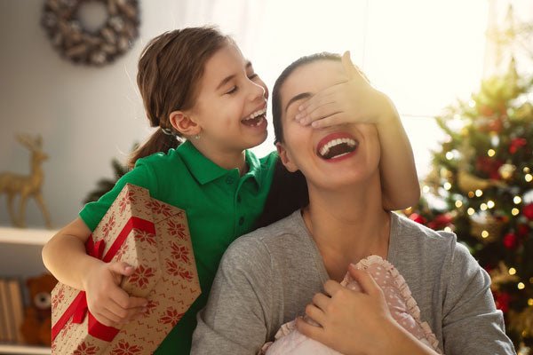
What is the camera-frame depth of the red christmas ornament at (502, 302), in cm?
283.0
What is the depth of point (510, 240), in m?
2.809
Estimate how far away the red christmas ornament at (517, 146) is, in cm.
287.1
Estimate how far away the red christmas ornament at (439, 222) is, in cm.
305.3
